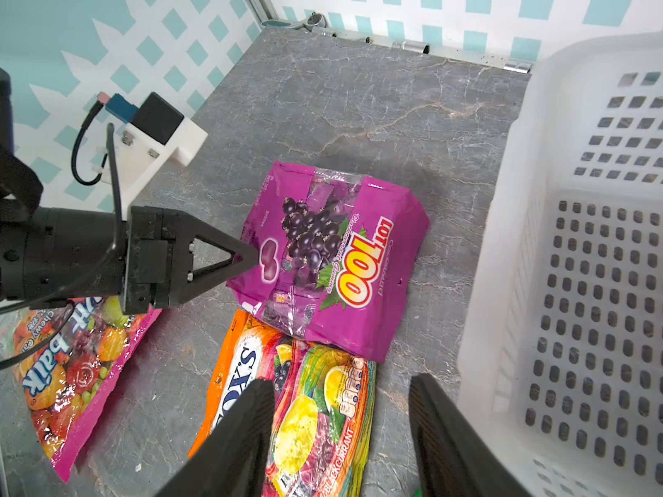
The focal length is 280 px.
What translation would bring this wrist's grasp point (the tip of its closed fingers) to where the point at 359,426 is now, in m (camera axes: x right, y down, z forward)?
(0.018, 0.081, 0.123)

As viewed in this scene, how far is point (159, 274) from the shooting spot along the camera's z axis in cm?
19.8

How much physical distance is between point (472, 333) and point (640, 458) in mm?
149

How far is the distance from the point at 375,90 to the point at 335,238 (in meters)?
0.233

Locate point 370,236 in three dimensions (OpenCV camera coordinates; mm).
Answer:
(32, -9, 224)

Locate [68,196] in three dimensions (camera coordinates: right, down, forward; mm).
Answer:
(-437, -82, 476)

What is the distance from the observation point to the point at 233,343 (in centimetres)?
29.3

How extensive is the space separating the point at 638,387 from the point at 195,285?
0.322 m

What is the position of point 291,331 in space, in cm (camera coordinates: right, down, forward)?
(-3.3, 6.4, 23.7)

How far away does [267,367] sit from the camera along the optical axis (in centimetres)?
26.1

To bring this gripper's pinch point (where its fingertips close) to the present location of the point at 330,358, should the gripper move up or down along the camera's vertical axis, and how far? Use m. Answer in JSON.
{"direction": "down", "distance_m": 0.040}

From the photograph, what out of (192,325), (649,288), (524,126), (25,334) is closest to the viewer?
(524,126)

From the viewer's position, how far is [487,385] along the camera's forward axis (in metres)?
0.136

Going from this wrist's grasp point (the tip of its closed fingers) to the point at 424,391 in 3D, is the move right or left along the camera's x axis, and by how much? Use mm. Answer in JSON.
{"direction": "right", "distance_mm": 24}

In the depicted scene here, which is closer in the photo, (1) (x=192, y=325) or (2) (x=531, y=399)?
(2) (x=531, y=399)

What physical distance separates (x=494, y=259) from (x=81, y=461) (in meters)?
0.466

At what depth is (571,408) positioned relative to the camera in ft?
0.631

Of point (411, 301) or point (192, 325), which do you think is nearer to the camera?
point (411, 301)

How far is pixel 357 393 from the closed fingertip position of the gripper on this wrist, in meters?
0.143

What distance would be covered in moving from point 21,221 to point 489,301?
27.5 centimetres

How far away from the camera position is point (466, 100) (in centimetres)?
30.9

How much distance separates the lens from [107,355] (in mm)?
345

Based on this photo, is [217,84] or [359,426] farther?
[217,84]

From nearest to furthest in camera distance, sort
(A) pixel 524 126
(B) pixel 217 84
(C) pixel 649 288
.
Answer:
(A) pixel 524 126 < (C) pixel 649 288 < (B) pixel 217 84

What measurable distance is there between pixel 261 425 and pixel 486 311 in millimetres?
120

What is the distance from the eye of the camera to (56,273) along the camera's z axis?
0.589 ft

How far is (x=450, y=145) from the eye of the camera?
0.974 ft
